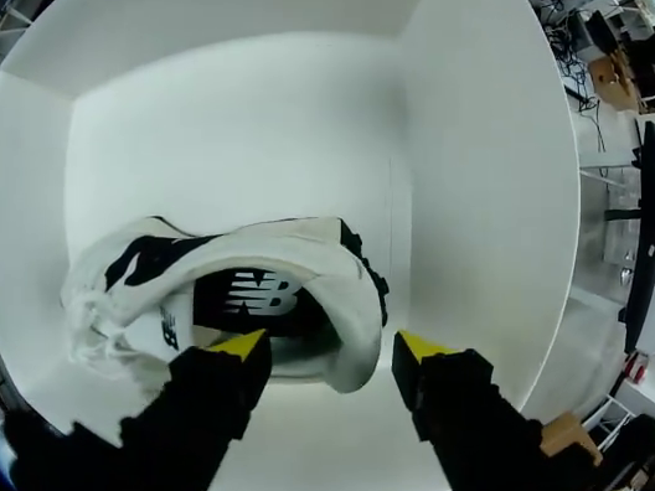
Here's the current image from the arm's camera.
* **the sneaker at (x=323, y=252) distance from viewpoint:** 13 centimetres.
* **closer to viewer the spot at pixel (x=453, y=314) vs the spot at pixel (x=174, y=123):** The spot at pixel (x=453, y=314).
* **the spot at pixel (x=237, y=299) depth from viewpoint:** 16 centimetres.
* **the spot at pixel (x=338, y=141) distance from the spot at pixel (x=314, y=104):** 4 centimetres.
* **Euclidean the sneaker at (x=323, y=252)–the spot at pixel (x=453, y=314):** 9 centimetres.
